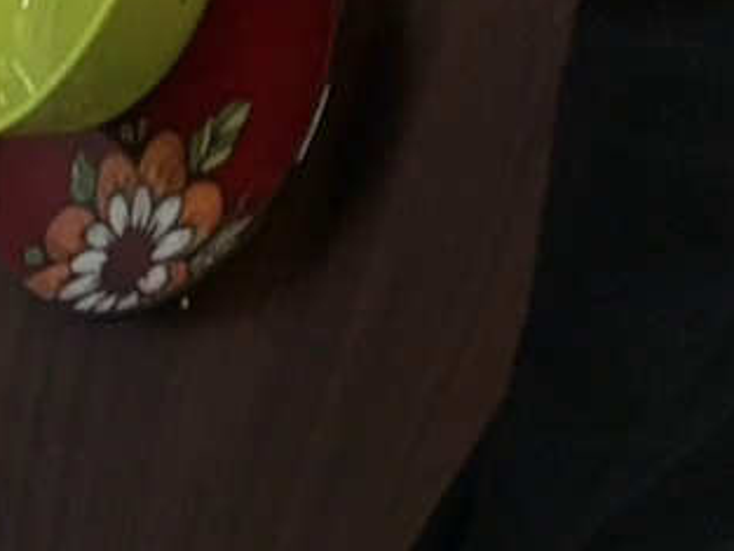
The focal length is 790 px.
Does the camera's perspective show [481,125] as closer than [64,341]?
Yes

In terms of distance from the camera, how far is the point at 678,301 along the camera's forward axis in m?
0.15

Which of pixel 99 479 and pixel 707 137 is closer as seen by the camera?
pixel 707 137

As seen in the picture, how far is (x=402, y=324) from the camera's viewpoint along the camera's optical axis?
192 mm

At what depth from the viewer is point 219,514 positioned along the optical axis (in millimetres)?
213

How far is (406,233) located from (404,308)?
19mm

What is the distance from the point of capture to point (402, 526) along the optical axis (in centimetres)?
18.6

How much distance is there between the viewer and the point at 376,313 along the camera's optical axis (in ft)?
0.64

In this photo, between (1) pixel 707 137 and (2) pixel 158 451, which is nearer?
(1) pixel 707 137

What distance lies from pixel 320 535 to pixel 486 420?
5.5cm

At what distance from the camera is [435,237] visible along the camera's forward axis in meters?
0.19

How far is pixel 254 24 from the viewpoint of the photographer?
213mm

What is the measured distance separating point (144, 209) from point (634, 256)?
14.1 centimetres

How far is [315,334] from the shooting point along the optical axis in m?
0.20

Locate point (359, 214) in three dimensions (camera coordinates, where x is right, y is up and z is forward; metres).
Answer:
(-0.002, 0.016, 0.202)

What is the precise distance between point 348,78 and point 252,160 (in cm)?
3.4

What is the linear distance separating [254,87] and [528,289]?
9.4cm

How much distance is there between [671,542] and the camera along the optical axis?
148mm

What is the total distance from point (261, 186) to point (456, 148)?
1.98 inches

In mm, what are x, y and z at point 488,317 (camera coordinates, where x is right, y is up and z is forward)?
(28, -10, 182)

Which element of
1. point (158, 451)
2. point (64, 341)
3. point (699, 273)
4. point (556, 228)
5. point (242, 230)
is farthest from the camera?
point (64, 341)

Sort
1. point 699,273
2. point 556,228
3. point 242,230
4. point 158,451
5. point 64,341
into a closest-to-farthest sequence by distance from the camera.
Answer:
point 699,273
point 556,228
point 242,230
point 158,451
point 64,341

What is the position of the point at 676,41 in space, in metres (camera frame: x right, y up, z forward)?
(0.069, 0.053, 0.162)
